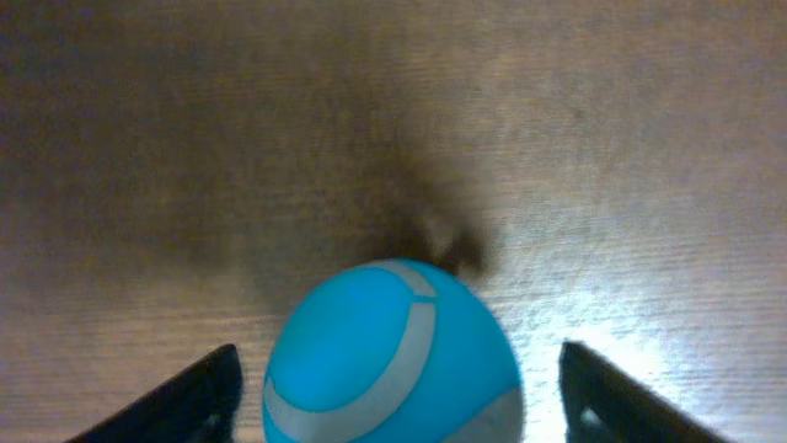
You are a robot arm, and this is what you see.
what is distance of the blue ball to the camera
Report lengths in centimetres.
Estimated at 6.9 cm.
